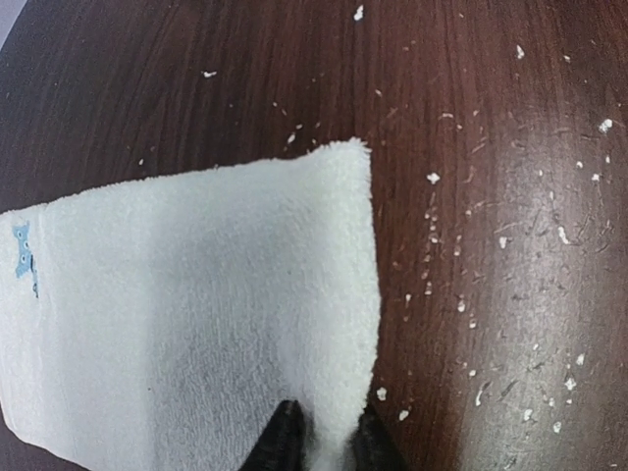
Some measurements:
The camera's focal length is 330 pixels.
How far is point (456, 106) away from point (427, 172) (inches)? Tell me briefly. ~1.0 in
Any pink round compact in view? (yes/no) No.
Tell me how far into the scene point (238, 228) sits, measured from the camera. Use inches. Tell me briefly. The camera is 4.3 in from point (238, 228).
Tell me the distance from the camera to the cream towel @ (196, 294). Use inches. Tell me briefly. Don't guess: give None if it isn't shown. Around 4.4 in.
